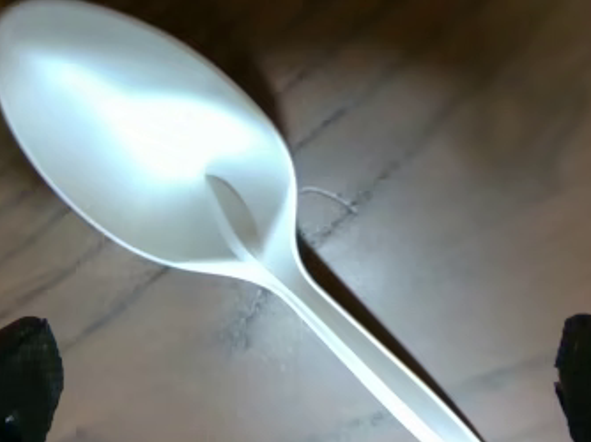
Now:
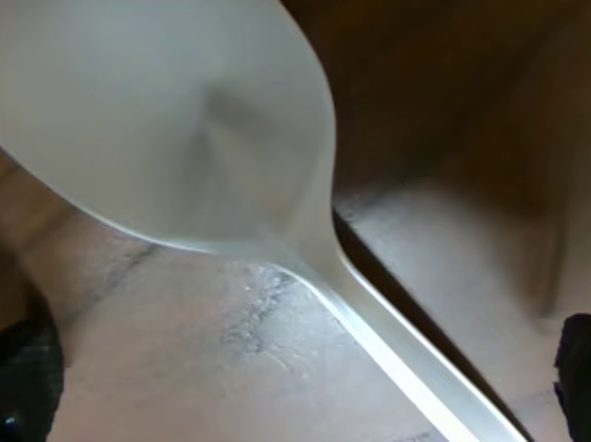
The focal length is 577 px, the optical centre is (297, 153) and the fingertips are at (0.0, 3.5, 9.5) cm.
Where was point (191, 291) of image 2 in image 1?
[195, 301]
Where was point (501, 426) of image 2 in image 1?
[440, 408]
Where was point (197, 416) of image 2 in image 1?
[198, 399]
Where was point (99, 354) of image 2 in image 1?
[123, 350]
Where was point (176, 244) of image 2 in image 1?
[183, 266]
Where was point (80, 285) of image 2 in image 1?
[111, 296]
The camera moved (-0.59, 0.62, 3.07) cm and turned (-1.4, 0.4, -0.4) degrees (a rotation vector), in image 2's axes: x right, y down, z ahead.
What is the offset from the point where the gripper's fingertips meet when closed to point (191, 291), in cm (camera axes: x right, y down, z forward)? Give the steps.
Match in image 1: (195, 301)
Lens distortion: small
Corrected for the turn = (195, 301) rotated by (1.4, -0.4, 0.4) degrees = (190, 286)
Disparity in y = 286 - 291 = -5 px, too small to triangulate
Depth: about 9.2 cm
Right of the camera = (x - centre x) * depth / focal length = (191 - 297) * 9.2 / 577 = -1.7 cm
Down from the camera = (y - centre y) * depth / focal length = (291 - 153) * 9.2 / 577 = 2.2 cm
From the fingertips = (right, down, depth) - fingertips = (-1.7, 2.2, 9.2) - (0.0, 3.5, 9.5) = (-1.7, -1.3, -0.3) cm
Would the fingertips close on that exact spot? maybe
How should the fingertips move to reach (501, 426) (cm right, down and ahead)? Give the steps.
Match in image 1: (440, 408)
Lens distortion: small
Corrected for the turn = (440, 408) rotated by (1.4, -0.4, 0.4) degrees = (433, 392)
Disparity in x = 433 - 501 = -68 px
Pixels from centre = 433 - 297 = 136 px
Depth = (focal length * move right - pixels from centre * move ahead) / disparity = (577 * (-0.59) - 136 * 3.07) / (-68) = (-340.43 - 417.52) / (-68) = -757.95 / (-68) = 11.1 cm
Right of the camera = (x - centre x) * depth / focal length = (501 - 297) * 11.1 / 577 = 3.9 cm
Down from the camera = (y - centre y) * depth / focal length = (426 - 153) * 11.1 / 577 = 5.3 cm
From the fingertips = (right, down, depth) - fingertips = (3.9, 5.3, 11.1) - (0.0, 3.5, 9.5) = (3.9, 1.8, 1.6) cm
Would the fingertips close on that exact spot? no
